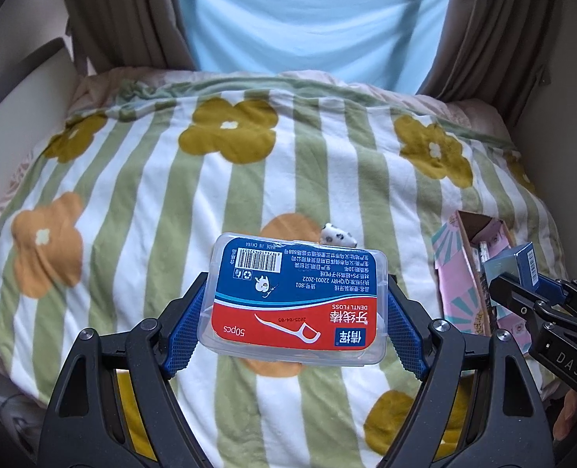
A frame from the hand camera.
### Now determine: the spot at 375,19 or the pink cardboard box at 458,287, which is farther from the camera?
spot at 375,19

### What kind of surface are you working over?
A striped, flower-patterned bedspread

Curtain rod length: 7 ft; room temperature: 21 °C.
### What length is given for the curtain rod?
7 ft

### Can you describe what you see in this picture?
Black robot grippers hold a clear dental floss box over a bed with a striped, flowered cover, while another gripper at the right holds a small dark blue box by an open pink box.

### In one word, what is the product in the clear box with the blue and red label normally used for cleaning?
Teeth

